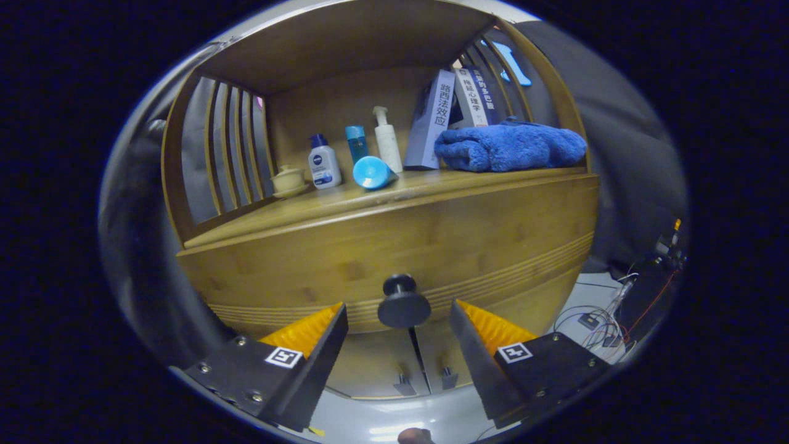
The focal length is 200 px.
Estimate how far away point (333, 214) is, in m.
0.154
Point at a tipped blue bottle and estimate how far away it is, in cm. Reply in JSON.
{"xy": [372, 172], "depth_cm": 17.4}
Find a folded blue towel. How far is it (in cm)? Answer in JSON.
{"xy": [510, 147], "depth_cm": 15.5}
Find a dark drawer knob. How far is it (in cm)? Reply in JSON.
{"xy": [403, 303], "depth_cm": 13.4}
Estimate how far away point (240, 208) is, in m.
0.290
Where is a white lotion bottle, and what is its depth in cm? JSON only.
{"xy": [323, 163], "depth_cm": 37.9}
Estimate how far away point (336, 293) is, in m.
0.167
